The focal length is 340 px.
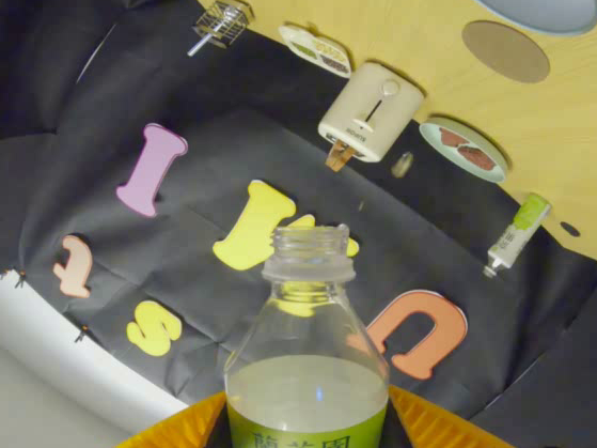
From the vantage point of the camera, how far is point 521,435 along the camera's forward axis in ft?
2.103

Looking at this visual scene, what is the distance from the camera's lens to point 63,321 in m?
1.119

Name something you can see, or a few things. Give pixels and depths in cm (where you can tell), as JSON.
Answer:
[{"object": "small cream toaster", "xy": [368, 112]}, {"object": "small tube", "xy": [516, 234], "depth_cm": 59.4}, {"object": "round brown coaster", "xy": [504, 51], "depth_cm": 29.3}, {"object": "plate", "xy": [462, 149]}, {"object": "bottle", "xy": [305, 411], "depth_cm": 8.8}]

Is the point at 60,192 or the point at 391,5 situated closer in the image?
the point at 391,5

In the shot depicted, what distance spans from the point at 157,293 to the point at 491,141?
100.8cm

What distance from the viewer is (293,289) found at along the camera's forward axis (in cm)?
10.8

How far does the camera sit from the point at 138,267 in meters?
0.991

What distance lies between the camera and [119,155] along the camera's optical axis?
3.111 feet

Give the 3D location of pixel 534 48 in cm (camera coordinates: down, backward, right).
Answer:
(-21.4, -24.3, 23.8)

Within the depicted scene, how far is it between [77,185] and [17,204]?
29.7 cm

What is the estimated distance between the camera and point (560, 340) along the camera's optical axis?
745 millimetres

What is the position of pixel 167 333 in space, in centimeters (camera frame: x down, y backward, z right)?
(39.1, -99.0, -42.2)

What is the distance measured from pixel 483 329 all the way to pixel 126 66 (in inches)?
56.15

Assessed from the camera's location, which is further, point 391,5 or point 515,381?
point 515,381

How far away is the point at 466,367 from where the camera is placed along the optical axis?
35.96 inches

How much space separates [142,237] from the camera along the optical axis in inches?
38.41

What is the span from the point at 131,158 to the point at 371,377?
3.401 feet

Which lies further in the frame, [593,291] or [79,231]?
[79,231]
